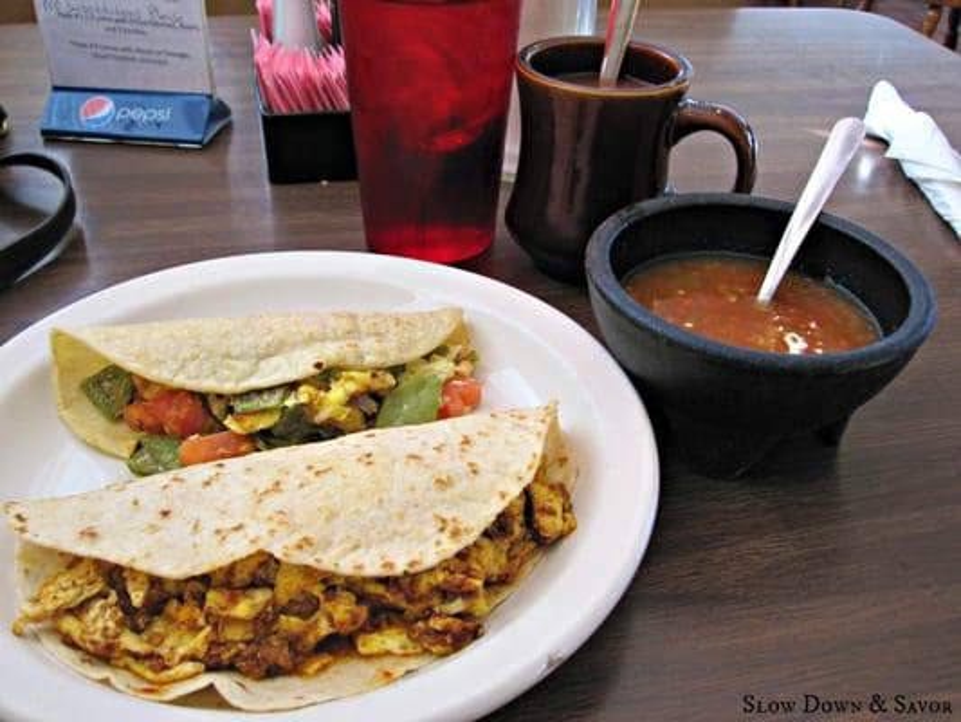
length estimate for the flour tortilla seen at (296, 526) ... 17.3cm.
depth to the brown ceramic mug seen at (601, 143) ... 48.8cm.
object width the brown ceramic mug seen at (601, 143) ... 9.1cm.
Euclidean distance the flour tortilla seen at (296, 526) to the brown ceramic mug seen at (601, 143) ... 18.6cm.
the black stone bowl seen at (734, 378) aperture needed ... 10.2cm.
